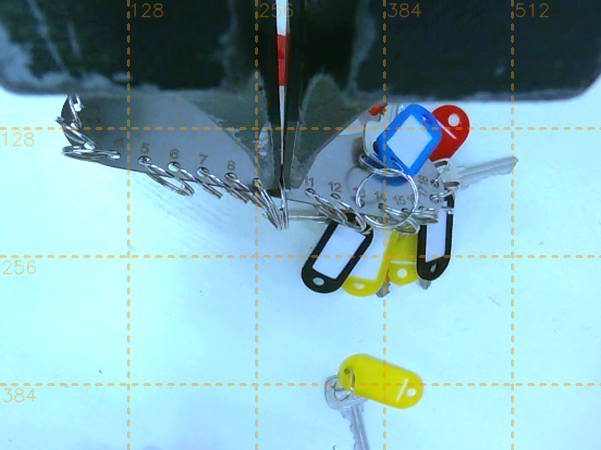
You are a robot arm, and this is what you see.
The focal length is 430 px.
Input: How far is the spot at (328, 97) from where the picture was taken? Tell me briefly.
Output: Around 7.5 centimetres.
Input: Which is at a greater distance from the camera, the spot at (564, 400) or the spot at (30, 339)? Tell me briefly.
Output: The spot at (564, 400), I'd say.
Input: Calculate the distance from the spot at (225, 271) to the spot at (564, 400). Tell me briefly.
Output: Somewhere around 20.3 centimetres.
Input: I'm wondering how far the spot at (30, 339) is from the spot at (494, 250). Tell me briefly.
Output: About 24.7 centimetres, straight-line.
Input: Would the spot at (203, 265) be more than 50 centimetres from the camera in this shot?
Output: no
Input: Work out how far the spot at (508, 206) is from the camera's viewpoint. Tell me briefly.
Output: Maybe 22.3 centimetres.
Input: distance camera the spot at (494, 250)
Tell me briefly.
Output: Somewhere near 22.6 centimetres.
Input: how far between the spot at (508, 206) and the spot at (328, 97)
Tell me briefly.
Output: Straight line: 18.0 centimetres.
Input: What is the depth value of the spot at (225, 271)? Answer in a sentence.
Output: Its depth is about 21.5 centimetres.
